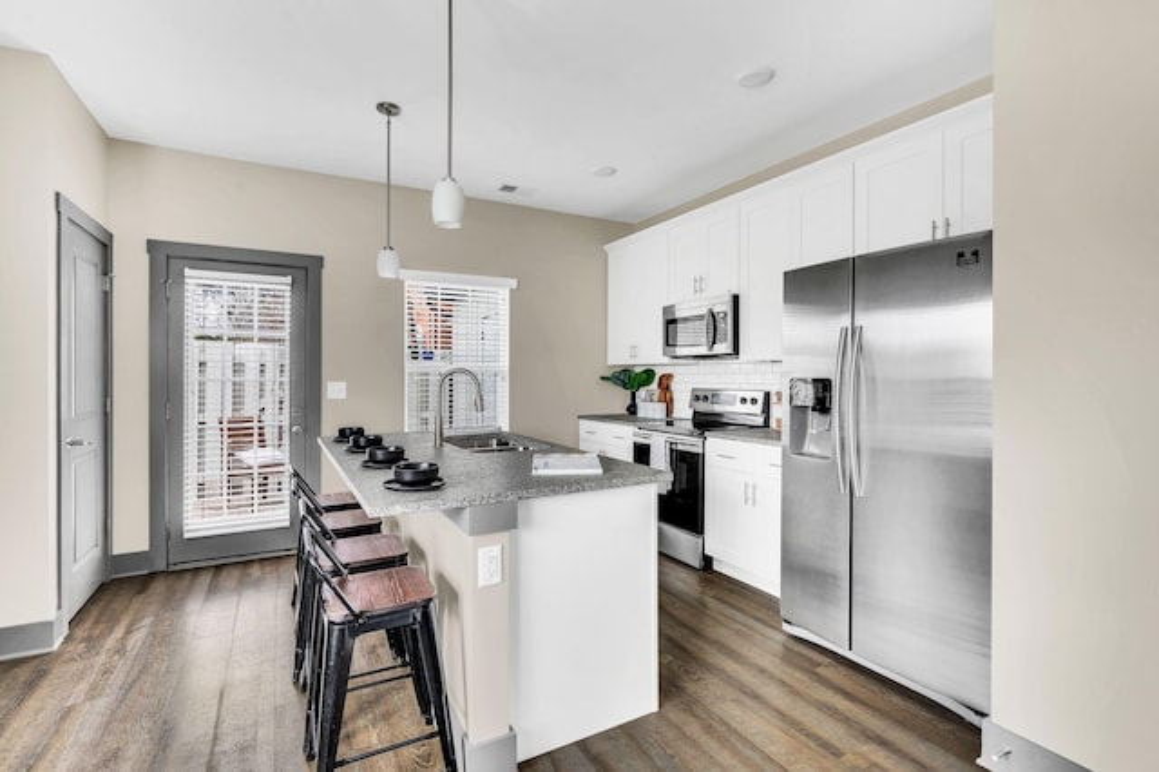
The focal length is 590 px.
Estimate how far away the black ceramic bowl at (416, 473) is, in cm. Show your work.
Opposite edges: (392, 477), (441, 477)
True size ≈ 15.8 cm
Size in pixels = 441 − 392 = 49 px
Distance = focal length × true size ÷ size in pixels = 590 × 15.8 ÷ 49 = 190.2 cm
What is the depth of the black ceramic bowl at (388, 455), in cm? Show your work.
Opposite edges: (366, 454), (405, 455)
True size ≈ 16.5 cm
Size in pixels = √((405 − 366)² + (455 − 454)²) = 39 px
Distance = focal length × true size ÷ size in pixels = 590 × 16.5 ÷ 39 = 249.6 cm
